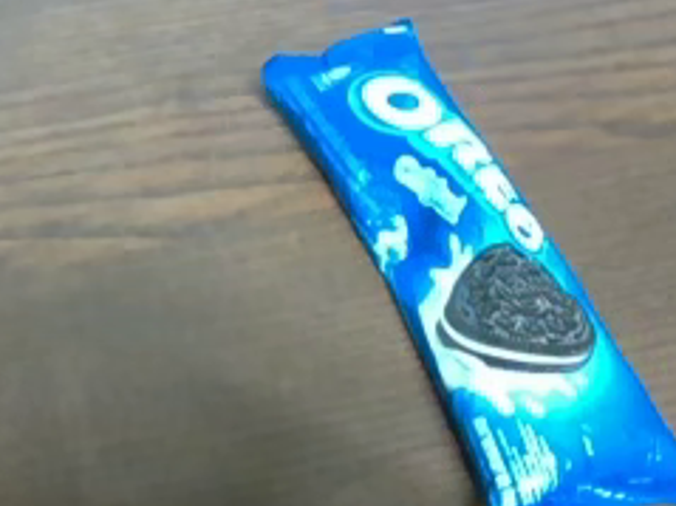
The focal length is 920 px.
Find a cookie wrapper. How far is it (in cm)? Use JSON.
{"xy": [575, 459], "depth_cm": 24.1}
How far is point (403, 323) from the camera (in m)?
0.295
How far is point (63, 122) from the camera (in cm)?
35.7
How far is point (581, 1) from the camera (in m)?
0.374
